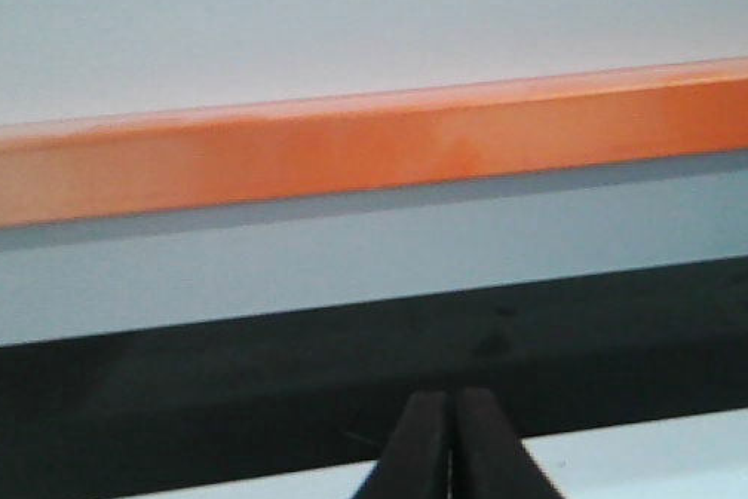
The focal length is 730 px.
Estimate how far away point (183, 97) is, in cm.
20.3
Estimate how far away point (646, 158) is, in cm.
20.4
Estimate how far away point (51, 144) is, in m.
0.183
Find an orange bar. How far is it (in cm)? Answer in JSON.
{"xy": [438, 141], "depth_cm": 19.6}
